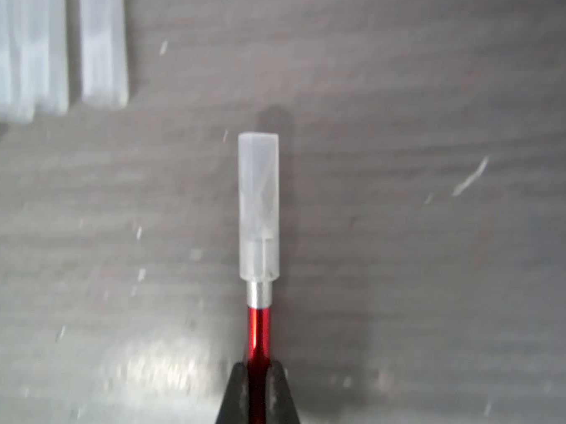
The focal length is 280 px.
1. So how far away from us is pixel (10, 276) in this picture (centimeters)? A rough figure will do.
Approx. 10 cm
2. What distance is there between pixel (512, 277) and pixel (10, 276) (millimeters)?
Approx. 175 mm
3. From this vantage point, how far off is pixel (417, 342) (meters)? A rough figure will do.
Approx. 0.09 m
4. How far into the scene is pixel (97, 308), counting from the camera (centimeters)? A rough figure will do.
Approx. 10 cm
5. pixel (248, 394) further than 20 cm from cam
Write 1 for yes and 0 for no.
0
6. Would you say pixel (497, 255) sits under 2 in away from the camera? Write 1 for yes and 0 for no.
0
